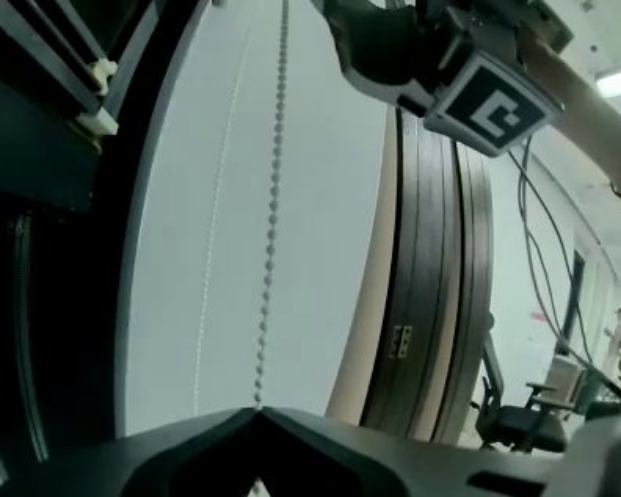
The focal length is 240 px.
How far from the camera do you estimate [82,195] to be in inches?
5.96

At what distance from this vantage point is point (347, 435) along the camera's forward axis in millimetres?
66

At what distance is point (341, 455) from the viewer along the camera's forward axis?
54 mm

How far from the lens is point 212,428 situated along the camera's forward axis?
6.3 centimetres

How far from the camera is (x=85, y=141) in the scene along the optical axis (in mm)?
145

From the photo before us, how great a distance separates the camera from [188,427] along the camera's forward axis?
6.1 centimetres

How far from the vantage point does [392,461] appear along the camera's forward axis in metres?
0.049

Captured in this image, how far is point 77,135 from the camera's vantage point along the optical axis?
13.4cm

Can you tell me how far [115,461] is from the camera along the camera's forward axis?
3.2 cm
